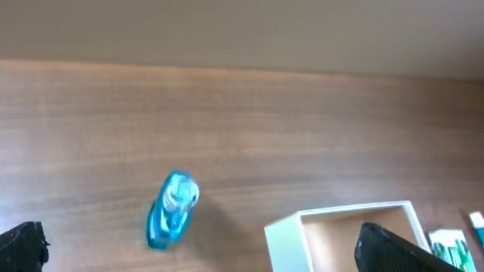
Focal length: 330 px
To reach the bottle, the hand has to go left.
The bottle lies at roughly 32 cm from the camera.
